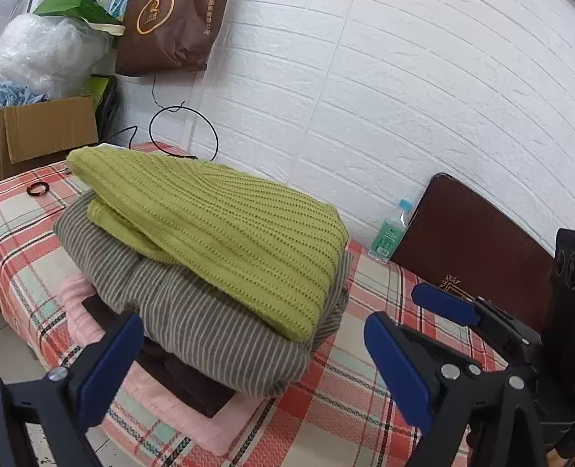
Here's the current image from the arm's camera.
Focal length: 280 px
> Say the depth of the white brick-pattern wall @ (421, 90). Measure in cm. A rough figure will do.
53 centimetres
> Tell me the distance from the camera to the bed cover @ (335, 445). Measure in cm. A rough figure will do.
28 centimetres
> From the camera, how far is the hanging bag @ (173, 21)? Measure in cm. A rough figure will do.
54 centimetres
